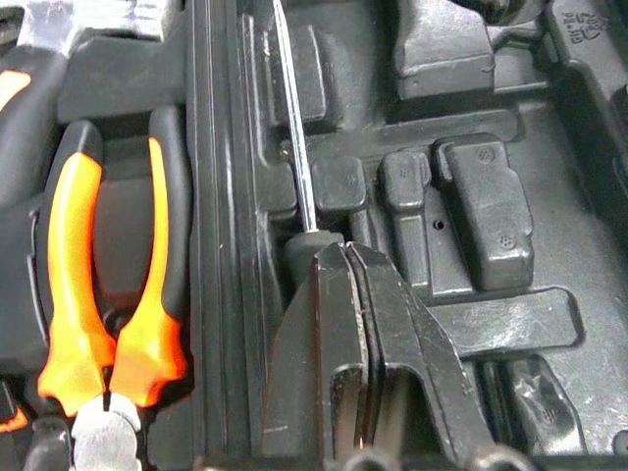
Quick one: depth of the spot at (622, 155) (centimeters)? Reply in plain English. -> The spot at (622, 155) lies at roughly 12.2 cm from the camera.
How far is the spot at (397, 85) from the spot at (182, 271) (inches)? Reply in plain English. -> The vector from the spot at (397, 85) to the spot at (182, 271) has a length of 3.9 in.
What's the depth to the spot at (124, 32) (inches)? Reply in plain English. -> From the viewpoint of this photo, the spot at (124, 32) is 6.1 in away.
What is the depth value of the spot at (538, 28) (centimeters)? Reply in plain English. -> The estimated depth of the spot at (538, 28) from the camera is 14.2 cm.
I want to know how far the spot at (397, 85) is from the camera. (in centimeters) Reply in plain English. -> The spot at (397, 85) has a depth from the camera of 14.0 cm.
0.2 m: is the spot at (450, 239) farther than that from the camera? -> No
